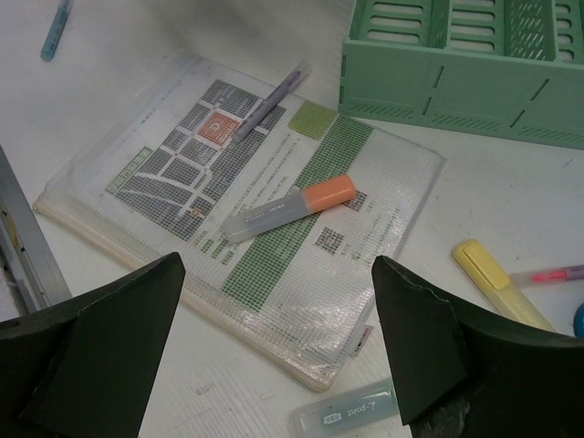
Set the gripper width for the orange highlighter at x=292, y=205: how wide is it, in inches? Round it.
1in
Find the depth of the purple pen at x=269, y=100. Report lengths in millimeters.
365mm
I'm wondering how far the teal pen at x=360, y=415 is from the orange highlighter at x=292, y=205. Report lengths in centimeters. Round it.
17cm
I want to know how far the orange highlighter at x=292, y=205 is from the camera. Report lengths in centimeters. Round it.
31cm
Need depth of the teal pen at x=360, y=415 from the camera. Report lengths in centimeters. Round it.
25cm
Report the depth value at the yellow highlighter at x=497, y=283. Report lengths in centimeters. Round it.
27cm
